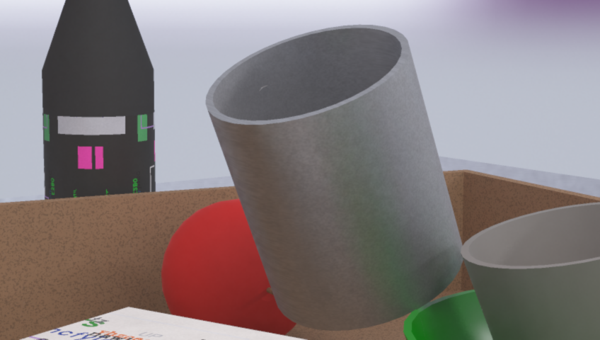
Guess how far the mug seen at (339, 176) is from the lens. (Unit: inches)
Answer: 17.9 in from the camera.
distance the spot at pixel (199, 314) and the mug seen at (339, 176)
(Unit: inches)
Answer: Straight line: 6.2 in.
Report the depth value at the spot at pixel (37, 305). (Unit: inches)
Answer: It's about 24.7 in away.
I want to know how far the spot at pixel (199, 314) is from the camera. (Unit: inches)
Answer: Roughly 23.0 in from the viewpoint.
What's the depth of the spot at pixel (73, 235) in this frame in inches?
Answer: That's 24.8 in.
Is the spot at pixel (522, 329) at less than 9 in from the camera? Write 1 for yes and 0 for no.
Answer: 0
